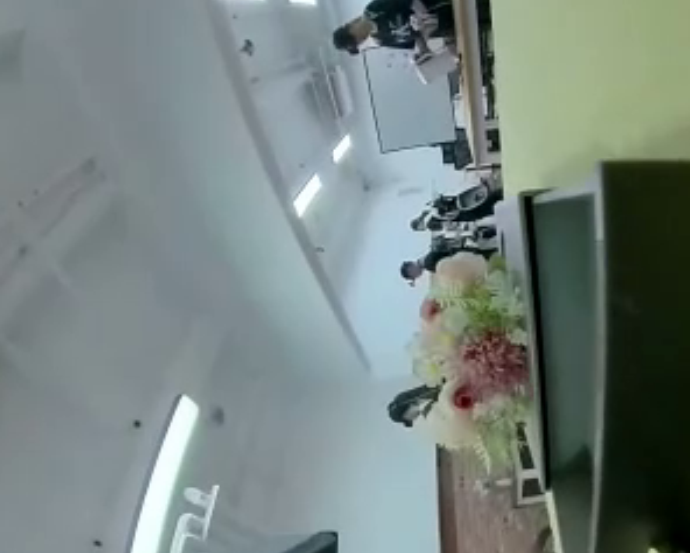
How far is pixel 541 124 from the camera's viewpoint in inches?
11.46

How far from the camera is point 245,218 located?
2.886 meters

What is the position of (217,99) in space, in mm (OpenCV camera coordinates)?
(-850, -1125, 2383)

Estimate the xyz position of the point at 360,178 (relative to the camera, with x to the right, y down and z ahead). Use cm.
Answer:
(20.3, -162.8, 622.4)

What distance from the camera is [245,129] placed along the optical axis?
2.478 meters

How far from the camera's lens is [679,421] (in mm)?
42

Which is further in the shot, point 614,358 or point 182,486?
point 182,486

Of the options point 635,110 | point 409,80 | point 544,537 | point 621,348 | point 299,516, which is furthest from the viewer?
point 409,80

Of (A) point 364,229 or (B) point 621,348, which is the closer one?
(B) point 621,348

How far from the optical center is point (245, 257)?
3.120 meters

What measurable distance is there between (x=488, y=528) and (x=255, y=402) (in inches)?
100.22

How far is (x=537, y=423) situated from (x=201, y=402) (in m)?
3.295

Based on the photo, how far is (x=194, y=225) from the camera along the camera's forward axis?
9.852 feet

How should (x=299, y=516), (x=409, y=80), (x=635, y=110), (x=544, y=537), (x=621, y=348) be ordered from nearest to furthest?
1. (x=621, y=348)
2. (x=635, y=110)
3. (x=544, y=537)
4. (x=299, y=516)
5. (x=409, y=80)

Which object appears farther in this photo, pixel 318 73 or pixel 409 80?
pixel 318 73

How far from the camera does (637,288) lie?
0.045 metres

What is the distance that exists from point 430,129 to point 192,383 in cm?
331.0

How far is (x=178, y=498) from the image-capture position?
2.421 meters

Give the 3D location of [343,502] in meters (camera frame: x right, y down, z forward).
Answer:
(-0.145, 1.993, 2.874)

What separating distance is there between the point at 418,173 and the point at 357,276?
1.984m

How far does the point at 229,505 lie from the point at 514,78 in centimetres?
342.7

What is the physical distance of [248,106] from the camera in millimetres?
2472

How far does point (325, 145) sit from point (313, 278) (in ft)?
11.775
